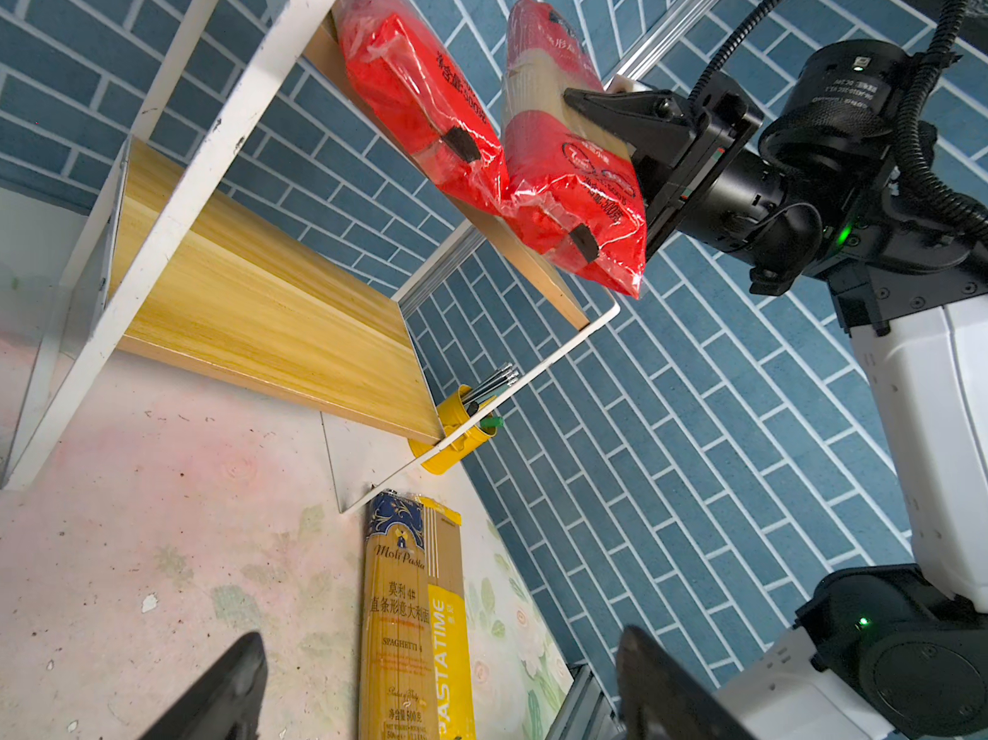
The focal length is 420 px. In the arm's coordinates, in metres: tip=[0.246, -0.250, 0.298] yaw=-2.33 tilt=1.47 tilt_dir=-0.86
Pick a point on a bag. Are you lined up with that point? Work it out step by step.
Bag: at (406, 78)
Going straight down, the gripper lands: below the image
Gap right in the image ≈ -0.077 m
Gap up in the image ≈ 0.136 m
Image right, in the arm's axes = (cos(yaw), sin(yaw)) = (cos(-2.33), sin(-2.33)) = (-0.688, -0.725)
Image up, in the arm's axes = (-sin(yaw), cos(yaw)) = (0.725, -0.688)
Move = gap right * image right + gap up * image up = -0.077 * (-0.688, -0.725) + 0.136 * (0.725, -0.688) = (0.152, -0.038) m
Target = tip + move = (0.246, -0.250) + (0.152, -0.038) = (0.398, -0.288) m
Distance to move = sqrt(0.152^2 + (-0.038)^2) = 0.157 m
Lined up (within 0.02 m)? 0.157 >= 0.02, so no
